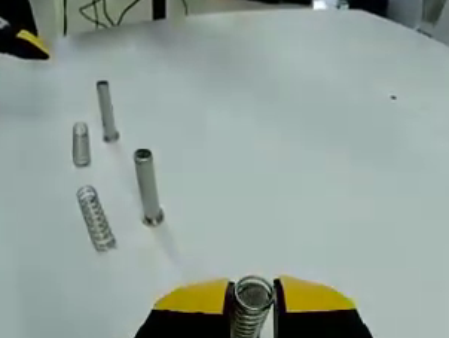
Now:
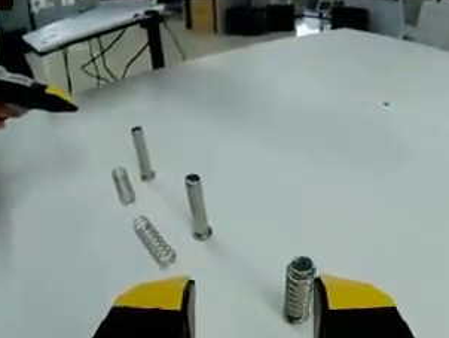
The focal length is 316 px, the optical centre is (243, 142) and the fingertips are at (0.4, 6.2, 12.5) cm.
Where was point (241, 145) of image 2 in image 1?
[223, 116]
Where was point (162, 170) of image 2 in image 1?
[128, 133]
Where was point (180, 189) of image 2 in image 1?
[131, 164]
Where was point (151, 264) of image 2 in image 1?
[88, 245]
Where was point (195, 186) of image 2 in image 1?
[145, 164]
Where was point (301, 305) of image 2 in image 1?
[250, 337]
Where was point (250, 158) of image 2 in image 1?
[229, 133]
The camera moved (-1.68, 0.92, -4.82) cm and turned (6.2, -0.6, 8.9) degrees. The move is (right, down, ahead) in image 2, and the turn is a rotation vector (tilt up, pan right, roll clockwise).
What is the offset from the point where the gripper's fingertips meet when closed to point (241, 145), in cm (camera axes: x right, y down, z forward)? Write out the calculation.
Same point in image 1: (223, 116)
Lens distortion: small
Without the rotation = (223, 116) rotated by (-6.2, 0.6, -8.9) degrees = (225, 153)
Parallax in x = 225 - 241 = -16 px
Pixels from centre = 225 - 243 = -18 px
Depth = (focal length · move right - pixels from centre · move ahead) / parallax = (316 · (-1.68) - (-18) · (-4.82)) / (-16) = (-530.88 - 86.76) / (-16) = -617.64 / (-16) = 38.6 cm
Right of the camera = (x - centre x) · depth / focal length = (241 - 243) · 38.6 / 316 = -0.2 cm
Down from the camera = (y - centre y) · depth / focal length = (145 - 142) · 38.6 / 316 = 0.4 cm
Offset = (right, down, depth) - fingertips = (-0.2, 0.4, 38.6) - (0.4, 6.2, 12.5) = (-0.6, -5.8, 26.1) cm
Is that point where the fingertips would close? no
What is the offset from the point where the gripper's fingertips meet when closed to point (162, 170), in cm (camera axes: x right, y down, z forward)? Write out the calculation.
Same point in image 1: (128, 133)
Lens distortion: too large to triangulate
Depth ≈ 34.7 cm
Right of the camera ≈ -9.1 cm
Down from the camera ≈ 3.2 cm
Offset = (right, down, depth) - fingertips = (-9.1, 3.2, 34.7) - (0.4, 6.2, 12.5) = (-9.5, -3.0, 22.2) cm
Is that point where the fingertips would close? no
